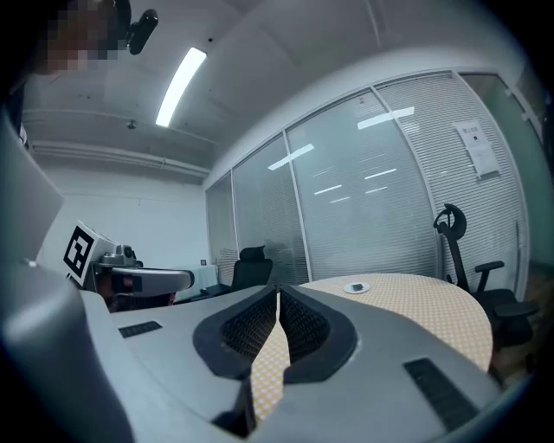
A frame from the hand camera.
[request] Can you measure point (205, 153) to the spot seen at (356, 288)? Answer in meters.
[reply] Around 3.65 metres
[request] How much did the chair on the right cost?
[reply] I can't tell the chair's price from the photo.
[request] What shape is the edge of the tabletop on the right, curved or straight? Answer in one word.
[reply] Curved
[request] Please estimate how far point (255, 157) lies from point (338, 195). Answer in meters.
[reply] Around 1.23 metres
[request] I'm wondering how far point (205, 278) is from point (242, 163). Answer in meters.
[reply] Around 2.02 metres
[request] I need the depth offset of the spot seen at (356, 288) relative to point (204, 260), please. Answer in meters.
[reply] Around -1.72 metres
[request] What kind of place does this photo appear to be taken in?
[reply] It looks like an office or meeting room with glass partition walls and blinds.
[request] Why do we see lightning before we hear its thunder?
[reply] Light travels much faster than sound, so the flash reaches us first.
